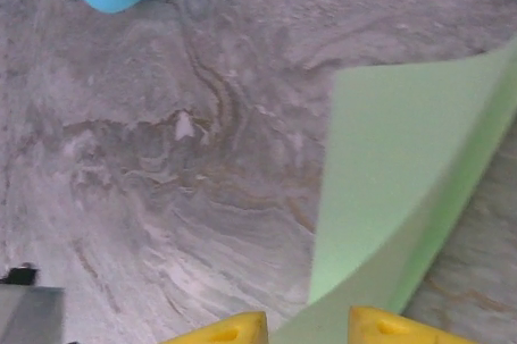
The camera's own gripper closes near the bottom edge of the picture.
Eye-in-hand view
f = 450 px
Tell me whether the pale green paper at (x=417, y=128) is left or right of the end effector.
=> right
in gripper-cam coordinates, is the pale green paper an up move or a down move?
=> up
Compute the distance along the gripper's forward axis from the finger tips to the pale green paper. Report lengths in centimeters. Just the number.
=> 7.8
